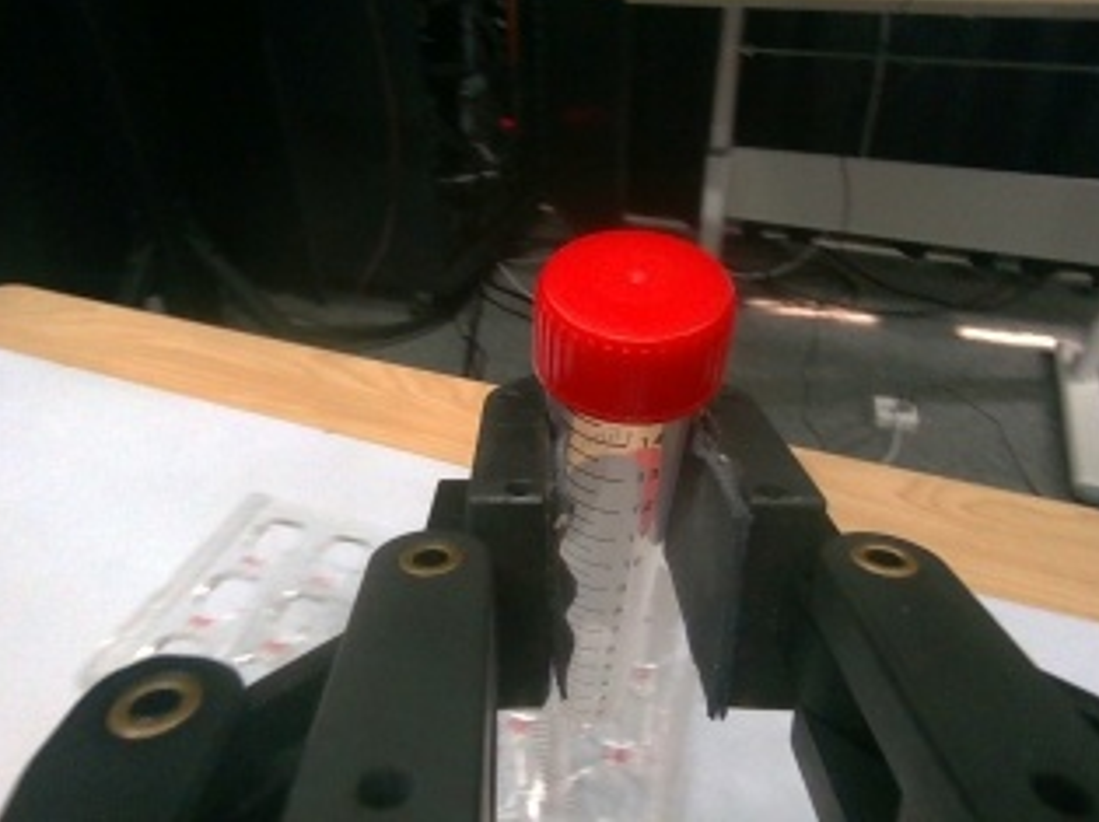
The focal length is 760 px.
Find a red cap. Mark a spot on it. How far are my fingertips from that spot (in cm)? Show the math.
Where the fingertips would meet: pixel (597, 444), depth ≈ 11.2 cm
Red cap: pixel (635, 299), depth ≈ 6.7 cm
Ahead = object depth - fingertip depth = 6.7 - 11.2 = -4.5 cm
Right of the fingertips ≈ 0.0 cm
Down from the fingertips ≈ -1.5 cm
Total distance = sqrt(ahead^2 + right^2 + down^2) = sqrt((-4.5)^2 + 0.0^2 + (-1.5)^2) = 4.7 cm
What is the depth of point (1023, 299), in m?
1.768
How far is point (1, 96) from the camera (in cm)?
125.4
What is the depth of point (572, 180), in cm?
188.2
